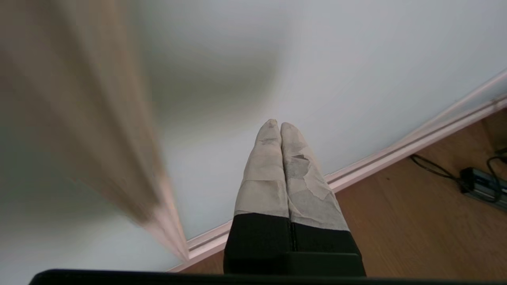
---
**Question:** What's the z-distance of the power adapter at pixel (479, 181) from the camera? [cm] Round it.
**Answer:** I'd say 88 centimetres.

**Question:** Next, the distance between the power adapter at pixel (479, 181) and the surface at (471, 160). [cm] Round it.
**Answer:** I get 13 centimetres.

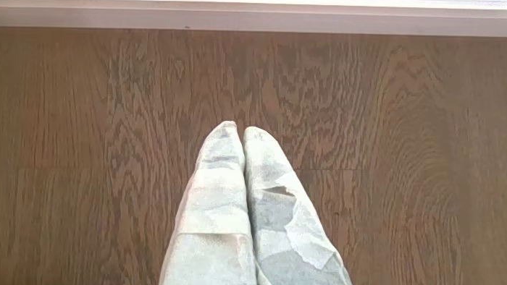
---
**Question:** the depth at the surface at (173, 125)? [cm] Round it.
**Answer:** Estimated at 70 centimetres.

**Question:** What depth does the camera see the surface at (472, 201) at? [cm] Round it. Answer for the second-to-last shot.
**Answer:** Its depth is about 90 centimetres.

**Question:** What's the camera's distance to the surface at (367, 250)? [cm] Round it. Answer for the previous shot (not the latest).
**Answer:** That's 81 centimetres.

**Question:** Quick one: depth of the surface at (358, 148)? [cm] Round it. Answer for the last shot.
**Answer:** It's 73 centimetres away.

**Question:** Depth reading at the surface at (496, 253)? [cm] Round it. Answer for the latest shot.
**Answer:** 72 centimetres.

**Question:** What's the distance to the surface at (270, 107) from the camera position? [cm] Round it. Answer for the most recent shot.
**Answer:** The depth is 73 centimetres.

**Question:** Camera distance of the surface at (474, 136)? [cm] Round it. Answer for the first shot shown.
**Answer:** 103 centimetres.

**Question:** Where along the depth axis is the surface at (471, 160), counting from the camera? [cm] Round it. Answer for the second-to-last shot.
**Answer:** Looks like 98 centimetres.

